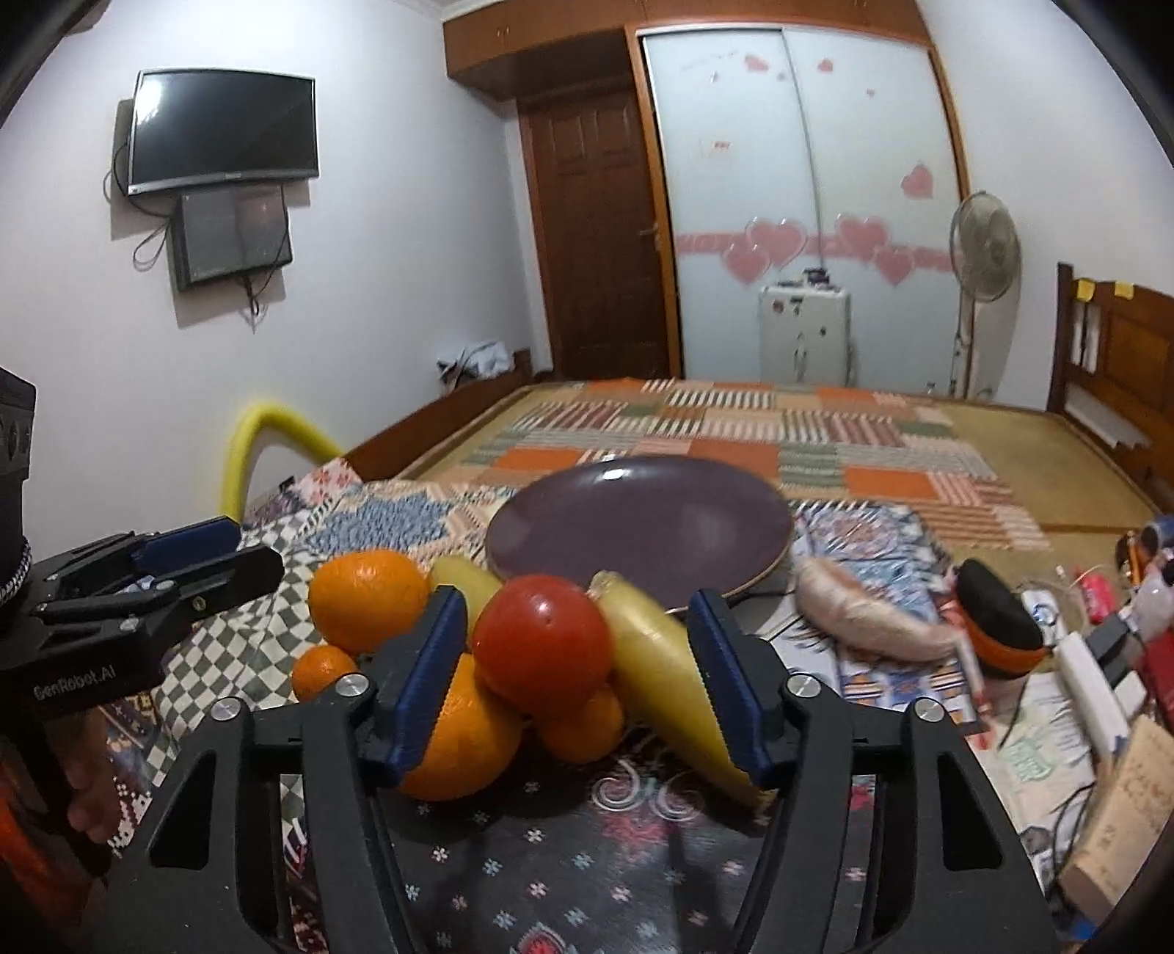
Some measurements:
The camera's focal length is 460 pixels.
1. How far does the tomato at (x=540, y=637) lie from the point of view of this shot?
Close to 0.131 m.
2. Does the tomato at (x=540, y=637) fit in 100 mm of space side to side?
Yes.
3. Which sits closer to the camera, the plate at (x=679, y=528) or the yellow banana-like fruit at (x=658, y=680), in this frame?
The yellow banana-like fruit is closest.
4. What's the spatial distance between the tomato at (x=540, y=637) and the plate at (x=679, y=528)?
Around 0.183 m.
